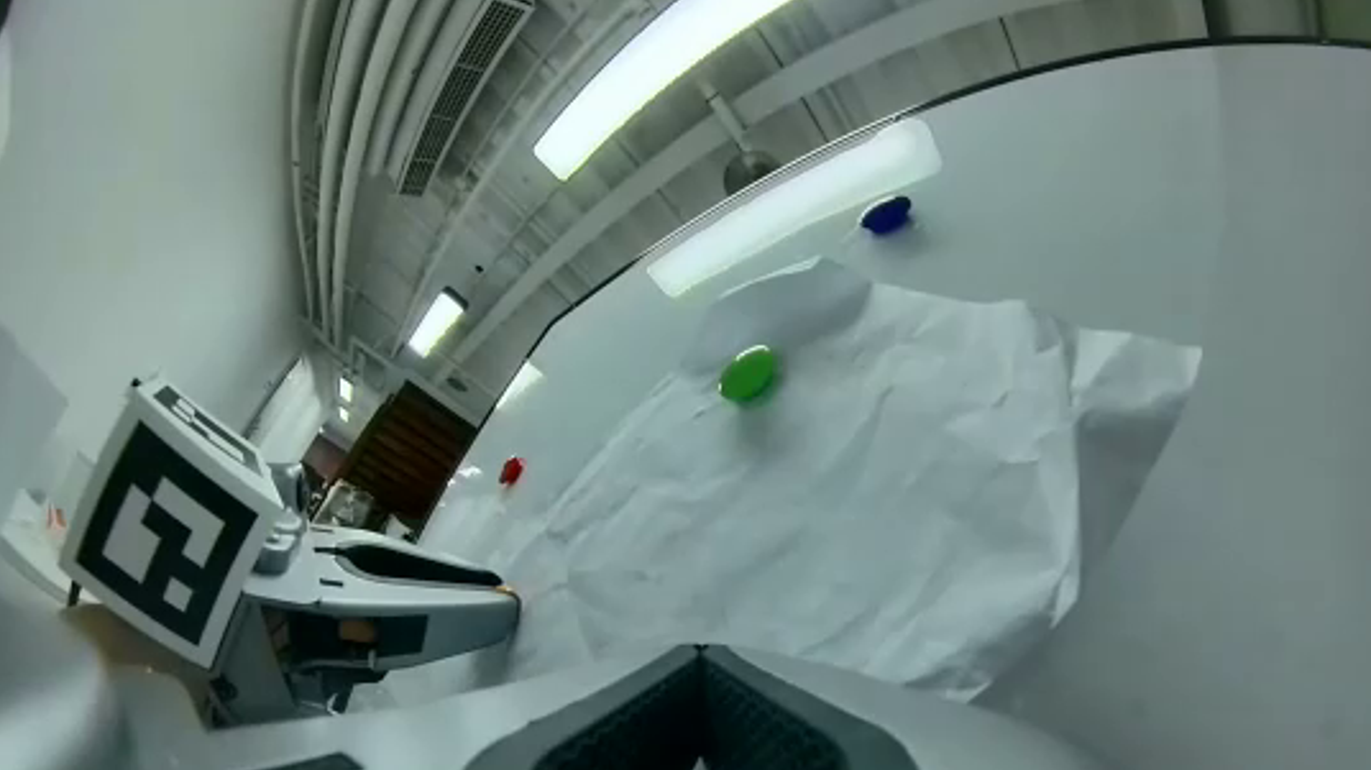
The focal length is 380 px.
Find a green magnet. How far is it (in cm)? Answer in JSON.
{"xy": [750, 374], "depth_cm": 16.5}
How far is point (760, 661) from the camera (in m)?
0.094
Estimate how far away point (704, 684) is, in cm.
9.6
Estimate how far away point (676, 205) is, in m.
1.482
